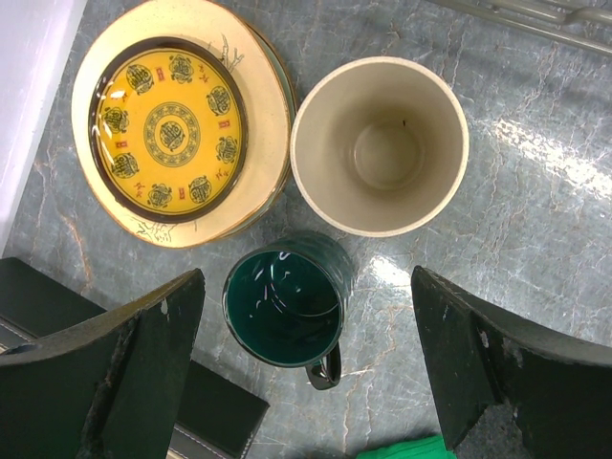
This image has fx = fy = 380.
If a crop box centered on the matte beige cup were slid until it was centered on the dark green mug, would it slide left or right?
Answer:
left
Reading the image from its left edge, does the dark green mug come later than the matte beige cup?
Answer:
no
